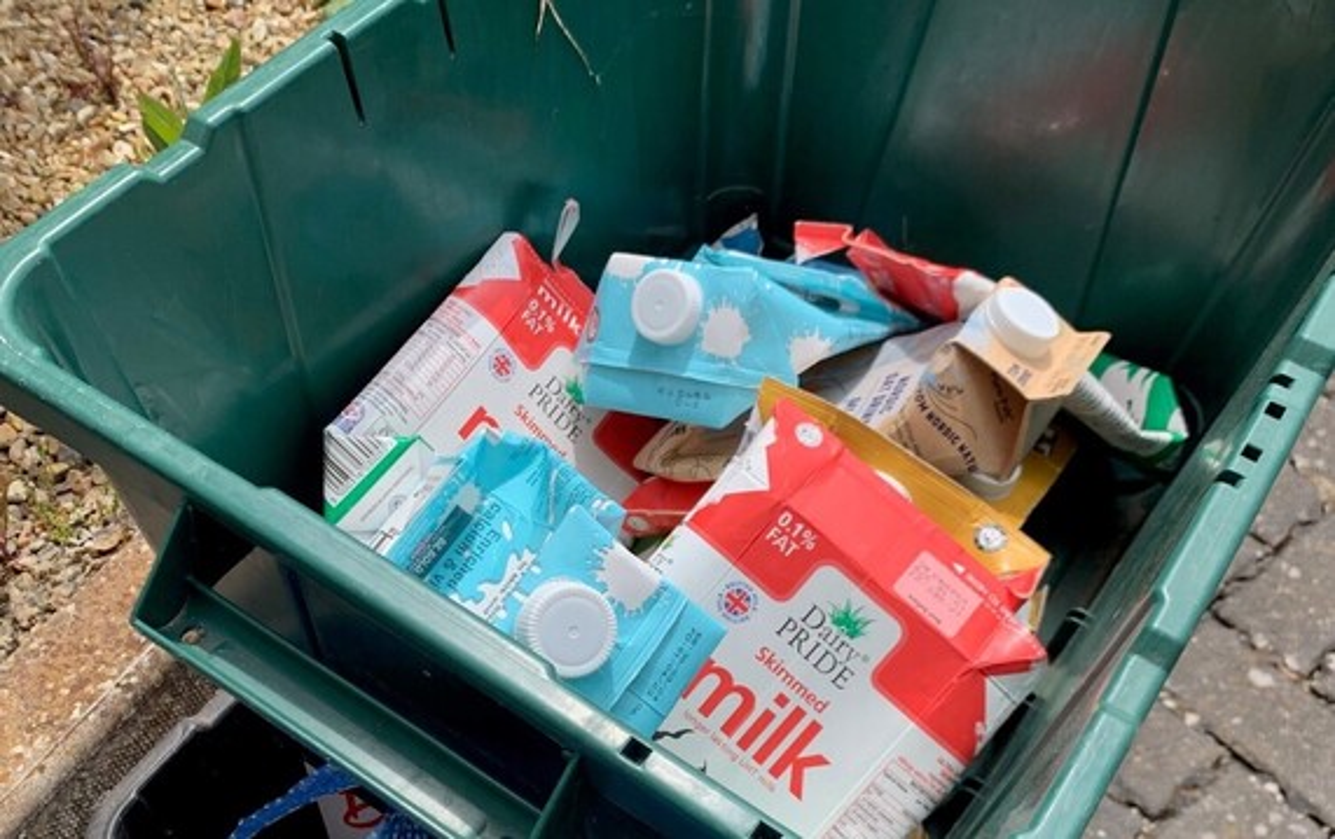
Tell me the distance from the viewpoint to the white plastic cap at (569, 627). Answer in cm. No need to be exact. 74 cm
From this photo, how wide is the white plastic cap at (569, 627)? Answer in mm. 35 mm
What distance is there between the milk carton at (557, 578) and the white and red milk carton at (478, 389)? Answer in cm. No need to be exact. 14 cm
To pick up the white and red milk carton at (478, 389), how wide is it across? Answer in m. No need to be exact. 0.11 m
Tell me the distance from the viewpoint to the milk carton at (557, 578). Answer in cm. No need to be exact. 78 cm
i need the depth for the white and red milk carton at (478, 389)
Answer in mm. 893 mm
